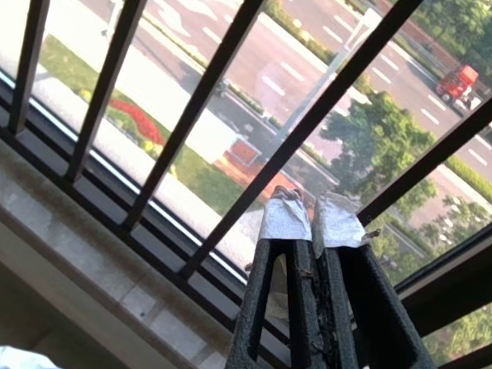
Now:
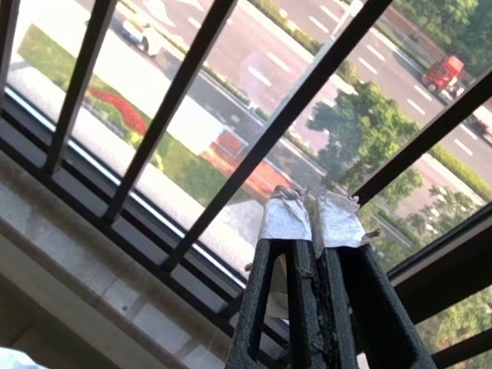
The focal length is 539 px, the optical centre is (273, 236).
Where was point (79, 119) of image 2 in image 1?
[101, 128]
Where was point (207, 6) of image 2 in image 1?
[223, 16]
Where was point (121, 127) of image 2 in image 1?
[135, 135]
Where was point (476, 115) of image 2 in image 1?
[491, 125]
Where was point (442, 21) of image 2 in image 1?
[457, 31]
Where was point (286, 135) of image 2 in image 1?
[301, 145]
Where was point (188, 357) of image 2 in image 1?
[204, 363]
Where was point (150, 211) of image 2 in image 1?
[168, 219]
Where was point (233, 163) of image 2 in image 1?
[247, 172]
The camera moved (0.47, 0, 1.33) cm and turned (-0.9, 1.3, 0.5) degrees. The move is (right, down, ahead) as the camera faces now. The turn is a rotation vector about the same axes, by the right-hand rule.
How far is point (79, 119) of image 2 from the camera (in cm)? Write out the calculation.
In image 1: (101, 128)
Lens distortion: small
Corrected for the turn = (101, 128) rotated by (0.9, -1.3, -0.5) degrees = (86, 120)
Parallax in x = 86 − 79 = 7 px, too small to triangulate
Estimated depth ≈ 69.3 cm
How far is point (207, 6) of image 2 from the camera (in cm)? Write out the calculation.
In image 1: (223, 16)
Lens distortion: small
Corrected for the turn = (223, 16) rotated by (0.9, -1.3, -0.5) degrees = (208, 6)
Parallax in x = 208 − 207 = 1 px, too small to triangulate
Estimated depth ≈ 51.9 cm
